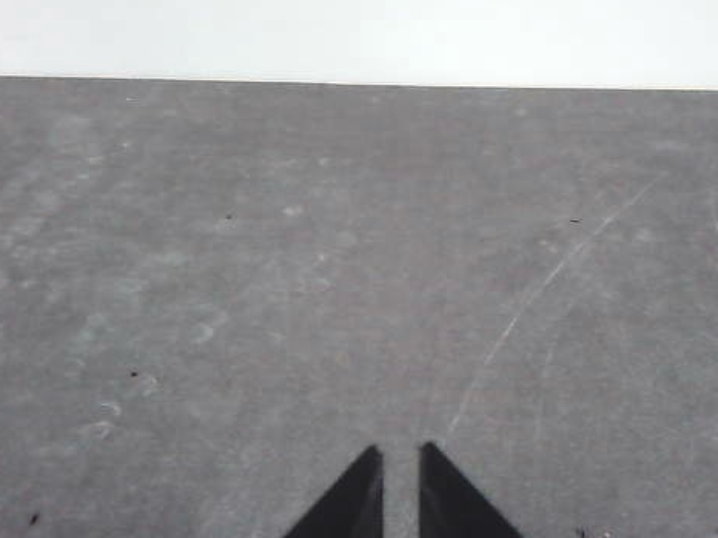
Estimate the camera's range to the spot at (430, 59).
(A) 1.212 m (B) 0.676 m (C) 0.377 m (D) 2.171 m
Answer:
B
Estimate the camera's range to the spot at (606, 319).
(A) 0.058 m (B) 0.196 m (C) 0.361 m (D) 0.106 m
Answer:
C
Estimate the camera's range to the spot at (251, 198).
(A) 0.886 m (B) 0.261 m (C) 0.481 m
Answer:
C
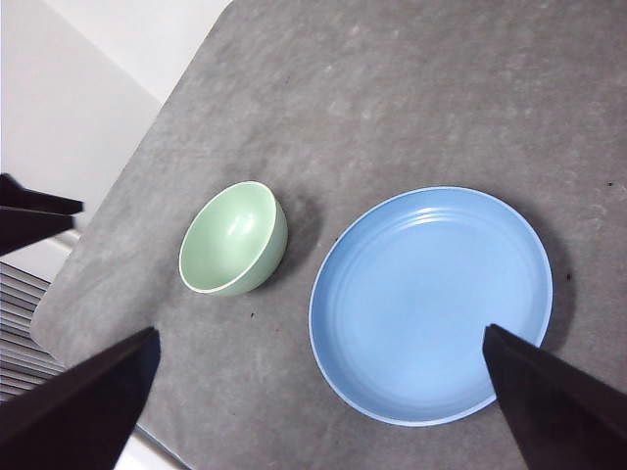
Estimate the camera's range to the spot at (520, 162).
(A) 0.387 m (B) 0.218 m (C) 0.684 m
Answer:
A
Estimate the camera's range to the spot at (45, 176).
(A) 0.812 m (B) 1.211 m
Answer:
B
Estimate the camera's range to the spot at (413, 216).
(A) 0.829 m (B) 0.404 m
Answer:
B
